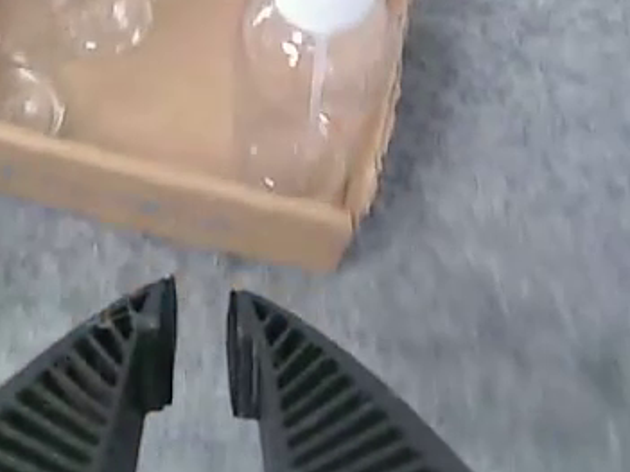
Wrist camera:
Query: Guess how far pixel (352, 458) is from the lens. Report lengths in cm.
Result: Approximately 9.8 centimetres
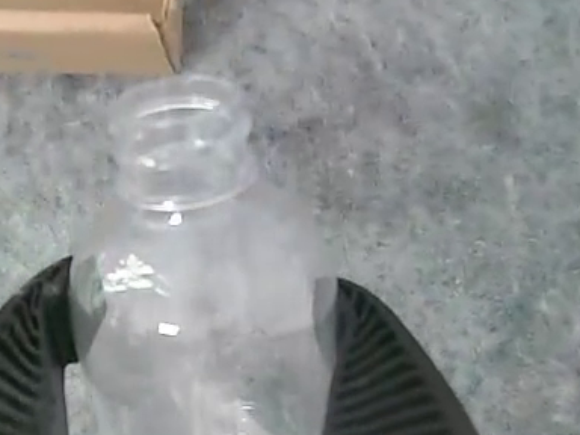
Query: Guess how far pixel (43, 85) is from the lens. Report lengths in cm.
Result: Approximately 19.7 centimetres
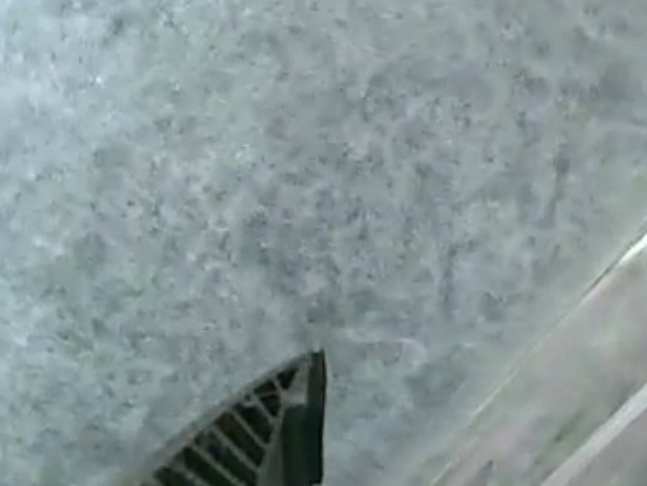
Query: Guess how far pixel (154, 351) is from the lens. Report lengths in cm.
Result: Approximately 21.4 centimetres
